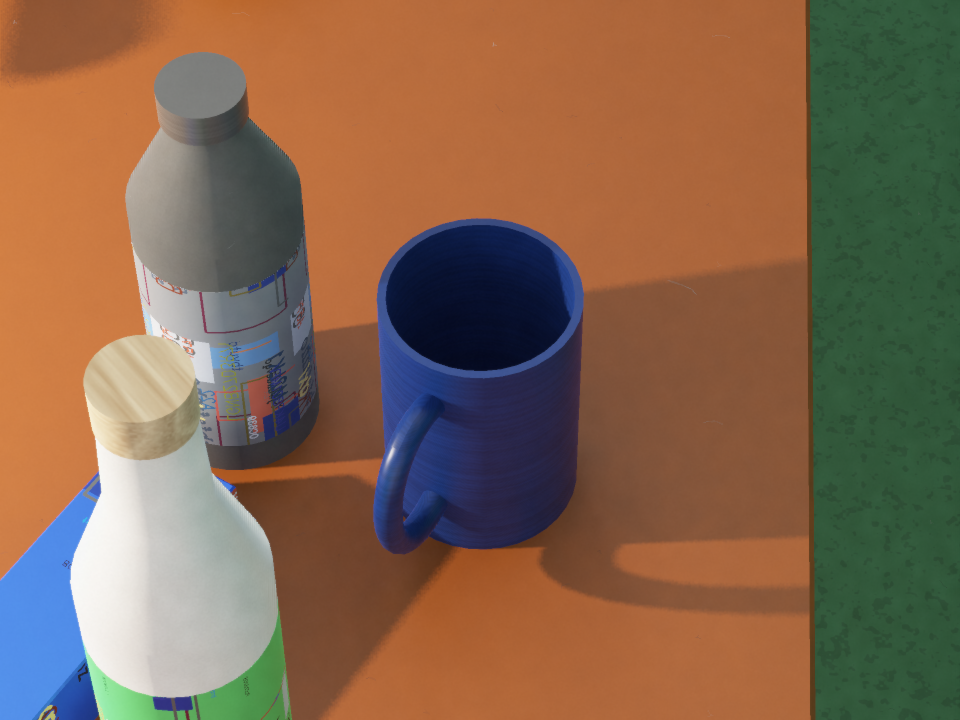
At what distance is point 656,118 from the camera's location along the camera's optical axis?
109.8 centimetres

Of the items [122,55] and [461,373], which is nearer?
[461,373]

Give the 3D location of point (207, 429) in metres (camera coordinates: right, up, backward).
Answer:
(-0.099, -0.025, -0.971)

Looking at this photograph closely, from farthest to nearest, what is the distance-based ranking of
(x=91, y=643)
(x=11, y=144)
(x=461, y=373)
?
(x=11, y=144)
(x=461, y=373)
(x=91, y=643)

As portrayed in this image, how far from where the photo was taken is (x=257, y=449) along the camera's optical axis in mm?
981

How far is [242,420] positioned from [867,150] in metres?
1.256

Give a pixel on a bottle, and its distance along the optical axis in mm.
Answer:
(226, 262), 897 mm

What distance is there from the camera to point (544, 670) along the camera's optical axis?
36.83 inches

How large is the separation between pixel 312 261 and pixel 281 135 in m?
0.069

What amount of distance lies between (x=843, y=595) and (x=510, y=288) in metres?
0.979

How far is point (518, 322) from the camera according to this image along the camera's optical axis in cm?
96.7

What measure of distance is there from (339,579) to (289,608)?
21 millimetres

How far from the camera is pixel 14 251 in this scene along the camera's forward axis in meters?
1.055

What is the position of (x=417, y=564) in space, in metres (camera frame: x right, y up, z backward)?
(-0.022, -0.073, -0.963)

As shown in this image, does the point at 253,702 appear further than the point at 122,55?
No

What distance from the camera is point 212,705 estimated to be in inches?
31.65

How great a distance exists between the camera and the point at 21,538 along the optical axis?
971 mm

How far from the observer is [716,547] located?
96.7cm
